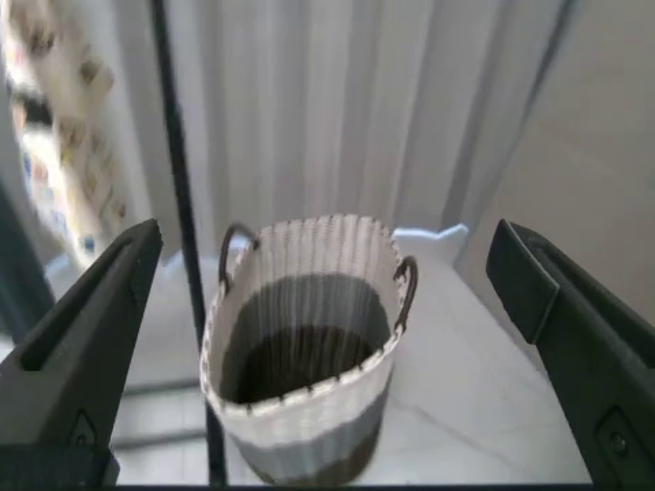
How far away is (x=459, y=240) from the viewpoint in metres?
1.659

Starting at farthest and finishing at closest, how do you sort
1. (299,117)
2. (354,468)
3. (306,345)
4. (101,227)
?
(299,117) > (306,345) > (354,468) > (101,227)

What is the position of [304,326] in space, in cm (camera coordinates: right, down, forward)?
(-5.7, 20.1, 108.8)

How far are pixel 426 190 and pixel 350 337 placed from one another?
2.493 feet

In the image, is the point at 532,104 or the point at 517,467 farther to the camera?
the point at 532,104

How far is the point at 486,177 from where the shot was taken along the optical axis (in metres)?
1.600

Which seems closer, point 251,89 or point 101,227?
point 101,227

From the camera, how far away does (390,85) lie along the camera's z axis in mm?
1404

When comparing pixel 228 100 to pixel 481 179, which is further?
pixel 481 179

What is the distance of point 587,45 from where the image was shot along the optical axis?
43.04 inches

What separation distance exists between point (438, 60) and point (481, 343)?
858mm

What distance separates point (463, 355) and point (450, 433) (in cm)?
25.3

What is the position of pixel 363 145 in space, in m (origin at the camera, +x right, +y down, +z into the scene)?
(0.120, -0.339, 1.496)

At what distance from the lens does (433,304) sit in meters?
1.393

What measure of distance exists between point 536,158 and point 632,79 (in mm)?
296

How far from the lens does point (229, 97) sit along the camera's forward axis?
49.51 inches

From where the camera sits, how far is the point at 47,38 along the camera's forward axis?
0.411 metres

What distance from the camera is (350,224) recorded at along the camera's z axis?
98.2 centimetres

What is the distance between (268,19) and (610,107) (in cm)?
86.1

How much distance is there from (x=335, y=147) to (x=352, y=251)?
563mm

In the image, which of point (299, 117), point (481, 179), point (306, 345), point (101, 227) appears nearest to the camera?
point (101, 227)

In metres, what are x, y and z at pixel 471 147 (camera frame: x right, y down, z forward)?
(0.490, -0.334, 1.539)

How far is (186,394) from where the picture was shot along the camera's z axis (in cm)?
107.3
